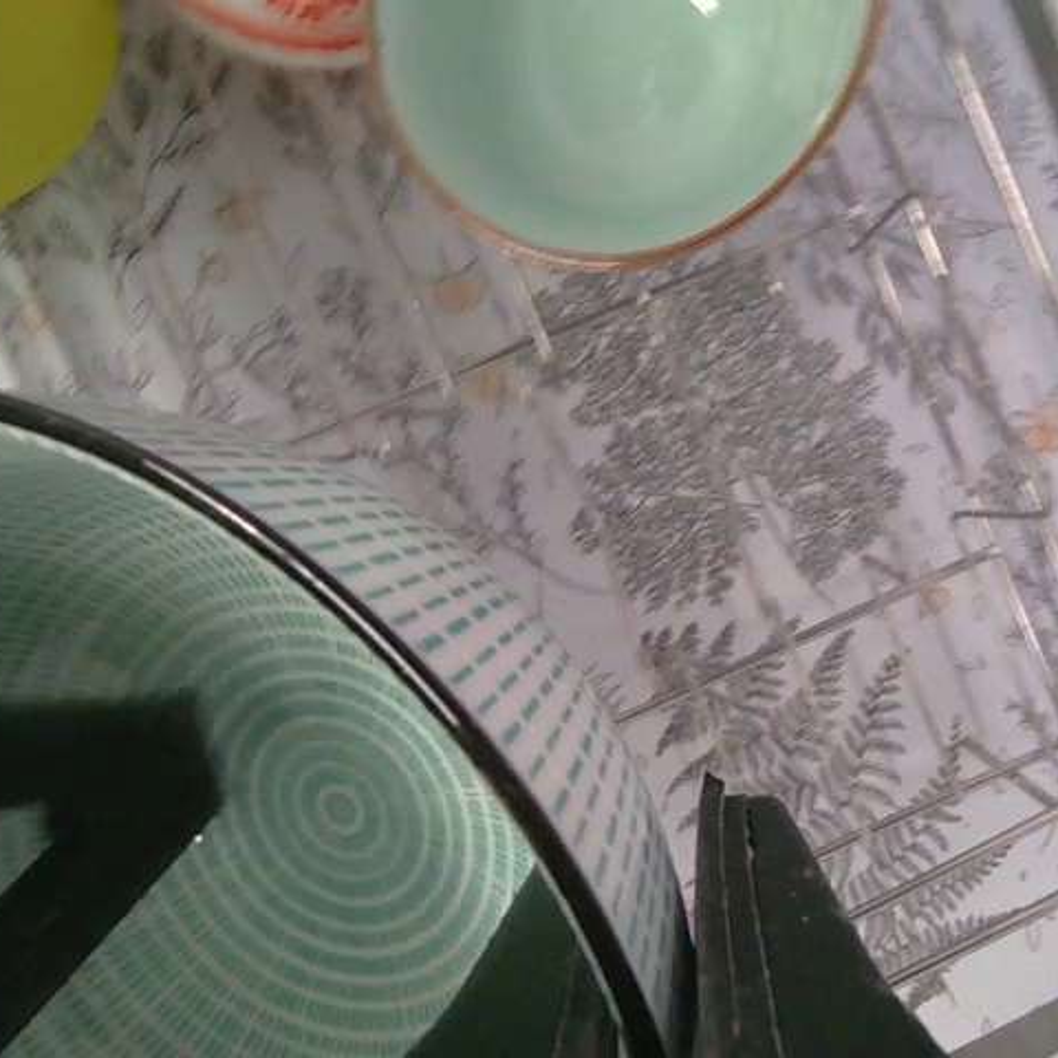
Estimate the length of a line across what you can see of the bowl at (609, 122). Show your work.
Physical size ≈ 10.1 cm
Opposite edges: (395, 134), (829, 134)
Size in the image = 829 − 395 = 434 px
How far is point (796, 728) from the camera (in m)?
0.303
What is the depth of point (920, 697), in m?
0.307
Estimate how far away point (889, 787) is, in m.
0.307
